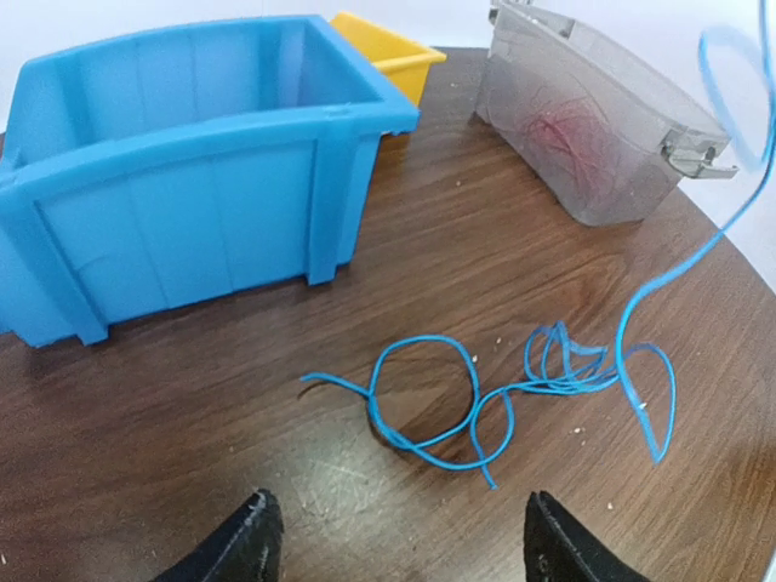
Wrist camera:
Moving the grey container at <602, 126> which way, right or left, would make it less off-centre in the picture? Left.
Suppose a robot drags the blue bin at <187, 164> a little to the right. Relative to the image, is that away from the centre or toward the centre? Toward the centre.
